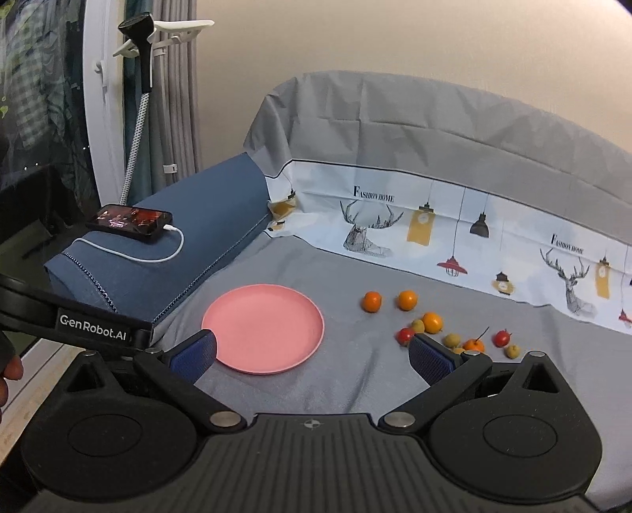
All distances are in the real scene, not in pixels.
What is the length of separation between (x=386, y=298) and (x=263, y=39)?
95.2cm

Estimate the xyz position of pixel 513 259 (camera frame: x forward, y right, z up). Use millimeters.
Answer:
(672, 542, 15)

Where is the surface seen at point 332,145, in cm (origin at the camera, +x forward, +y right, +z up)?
(76.2, 5.1, 32.4)

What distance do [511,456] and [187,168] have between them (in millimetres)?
1250

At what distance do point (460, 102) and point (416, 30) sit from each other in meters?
0.29

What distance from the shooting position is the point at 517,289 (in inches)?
23.58

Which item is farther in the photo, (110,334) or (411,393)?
(411,393)

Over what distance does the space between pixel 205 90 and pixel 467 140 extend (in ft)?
3.23

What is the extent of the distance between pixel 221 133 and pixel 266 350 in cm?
95.7

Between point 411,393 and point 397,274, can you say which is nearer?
point 411,393

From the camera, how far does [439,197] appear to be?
2.361ft

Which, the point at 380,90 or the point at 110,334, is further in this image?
the point at 380,90

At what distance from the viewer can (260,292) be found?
54.9 centimetres

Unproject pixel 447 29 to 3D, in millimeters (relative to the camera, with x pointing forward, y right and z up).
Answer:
(597, 396, 697)

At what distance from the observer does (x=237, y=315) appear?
1.652 feet

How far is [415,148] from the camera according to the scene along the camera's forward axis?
0.69 m

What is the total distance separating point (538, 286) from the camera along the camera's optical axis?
1.950ft

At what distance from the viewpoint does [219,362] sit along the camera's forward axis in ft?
1.38

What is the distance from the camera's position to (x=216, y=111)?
3.368 feet

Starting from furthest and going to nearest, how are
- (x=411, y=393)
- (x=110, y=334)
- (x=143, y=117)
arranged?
(x=143, y=117) > (x=411, y=393) > (x=110, y=334)

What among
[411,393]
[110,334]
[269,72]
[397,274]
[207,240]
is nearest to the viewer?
[110,334]

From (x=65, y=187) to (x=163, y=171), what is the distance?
50.59 inches

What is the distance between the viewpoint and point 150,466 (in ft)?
0.12
